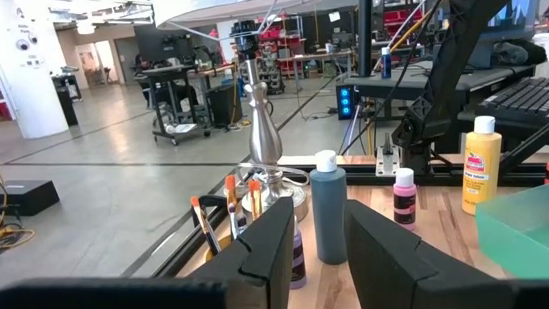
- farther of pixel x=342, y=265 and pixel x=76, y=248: pixel x=76, y=248
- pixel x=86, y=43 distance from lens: 18.7 ft
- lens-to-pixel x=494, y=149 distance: 1.6 ft
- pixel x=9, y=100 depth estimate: 15.4 ft
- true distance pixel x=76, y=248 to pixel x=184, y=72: 8.6 ft
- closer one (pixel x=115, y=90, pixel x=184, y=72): pixel x=184, y=72
